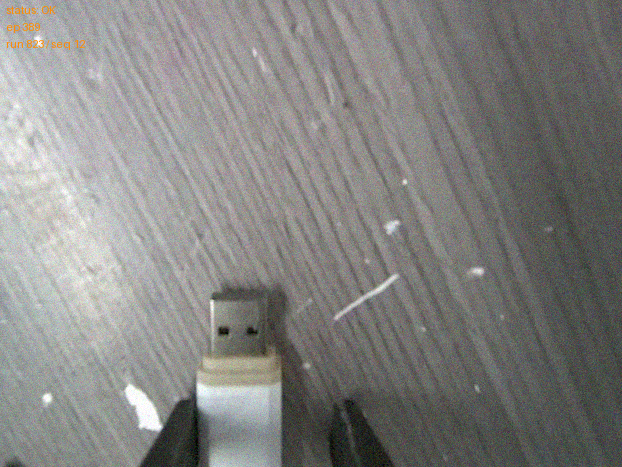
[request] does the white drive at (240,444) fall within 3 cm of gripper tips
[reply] yep
